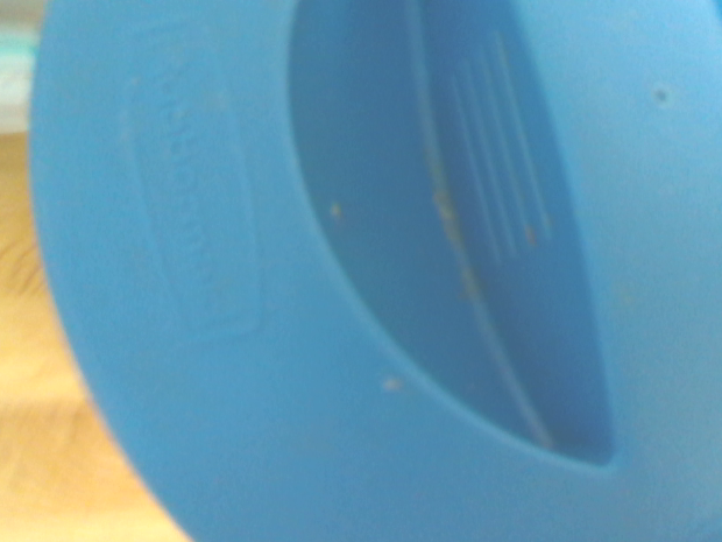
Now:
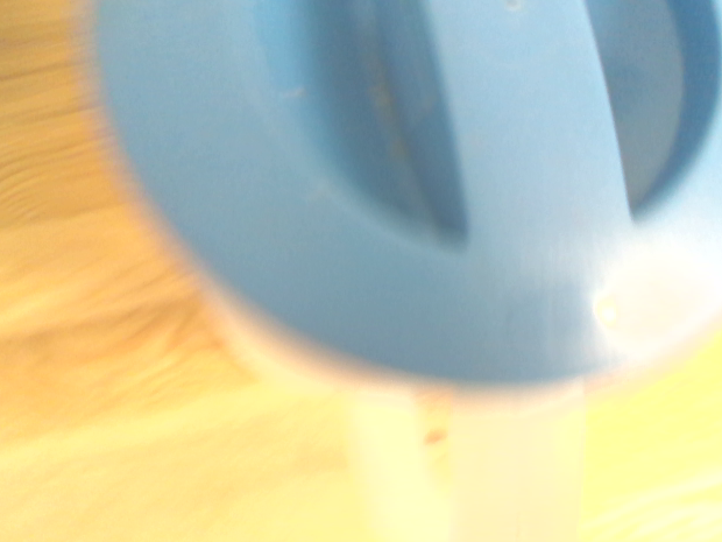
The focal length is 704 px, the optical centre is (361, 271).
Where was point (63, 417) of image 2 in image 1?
[107, 461]
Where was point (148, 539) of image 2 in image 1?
out of view
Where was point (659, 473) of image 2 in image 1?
out of view
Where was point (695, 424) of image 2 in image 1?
out of view
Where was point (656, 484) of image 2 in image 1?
out of view
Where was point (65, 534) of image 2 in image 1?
out of view
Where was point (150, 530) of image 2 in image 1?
out of view
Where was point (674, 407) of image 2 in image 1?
out of view
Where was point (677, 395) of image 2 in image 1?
out of view
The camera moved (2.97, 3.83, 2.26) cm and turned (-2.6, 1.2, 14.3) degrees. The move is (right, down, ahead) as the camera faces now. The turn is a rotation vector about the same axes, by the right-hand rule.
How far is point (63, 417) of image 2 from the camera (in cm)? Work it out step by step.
In image 1: (107, 461)
Lens distortion: small
Without the rotation = (107, 461) rotated by (2.6, -1.2, -14.3) degrees = (145, 487)
Disparity in x = 145 − 63 = 82 px
Pixels from centre = 145 − 361 = -216 px
Depth = (focal length × move right − pixels from centre × move ahead) ÷ disparity = (704 × 2.97 − (-216) × 2.26) ÷ 82 = (2090.88 − (-488.16)) ÷ 82 = 2579.04 ÷ 82 = 31.5 cm
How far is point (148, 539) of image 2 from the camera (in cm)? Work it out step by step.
In image 1: out of view, so can't triangulate
Depth ≈ 32.4 cm
